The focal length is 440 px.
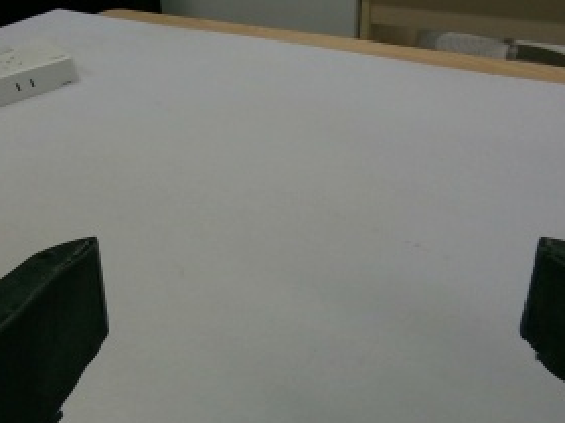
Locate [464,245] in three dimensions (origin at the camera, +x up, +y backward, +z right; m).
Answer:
(-0.017, -0.220, 0.091)

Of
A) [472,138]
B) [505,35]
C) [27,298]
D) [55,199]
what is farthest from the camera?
[505,35]

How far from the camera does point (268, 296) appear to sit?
200 millimetres

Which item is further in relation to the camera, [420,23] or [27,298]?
[420,23]

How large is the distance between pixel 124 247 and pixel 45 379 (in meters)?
0.169

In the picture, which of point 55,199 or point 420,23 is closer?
point 55,199

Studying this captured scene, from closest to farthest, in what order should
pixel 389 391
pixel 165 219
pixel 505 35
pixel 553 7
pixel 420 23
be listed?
pixel 389 391 < pixel 165 219 < pixel 553 7 < pixel 505 35 < pixel 420 23

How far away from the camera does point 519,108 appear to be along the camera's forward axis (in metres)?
0.331

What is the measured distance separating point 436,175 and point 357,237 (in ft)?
0.251

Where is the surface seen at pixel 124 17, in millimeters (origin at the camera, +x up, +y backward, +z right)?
(287, -648, -233)

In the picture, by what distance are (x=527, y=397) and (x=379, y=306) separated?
63 mm

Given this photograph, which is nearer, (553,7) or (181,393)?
(181,393)

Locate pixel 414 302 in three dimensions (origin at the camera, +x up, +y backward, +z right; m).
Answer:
(-0.040, -0.193, 0.058)

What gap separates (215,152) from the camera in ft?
0.992

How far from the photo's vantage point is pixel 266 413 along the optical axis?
15.6cm

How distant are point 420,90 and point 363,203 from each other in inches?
6.43

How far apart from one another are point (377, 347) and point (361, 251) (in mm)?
55

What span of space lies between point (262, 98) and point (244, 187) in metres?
0.127

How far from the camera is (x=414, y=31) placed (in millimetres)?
1426

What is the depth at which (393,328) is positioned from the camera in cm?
18.3

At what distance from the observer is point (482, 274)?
20.5 cm

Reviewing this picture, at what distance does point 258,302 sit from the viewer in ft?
0.647

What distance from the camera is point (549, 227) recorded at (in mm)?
228
